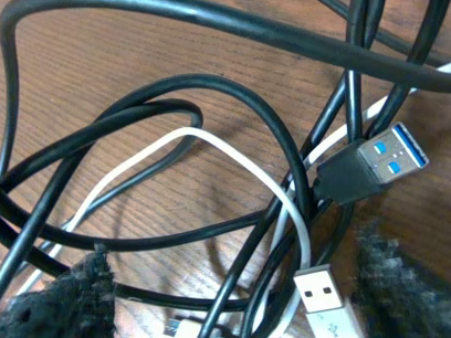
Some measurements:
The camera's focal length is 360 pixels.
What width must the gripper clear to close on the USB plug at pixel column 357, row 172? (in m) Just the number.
0.014
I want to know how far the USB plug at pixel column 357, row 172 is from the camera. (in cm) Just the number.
9.6
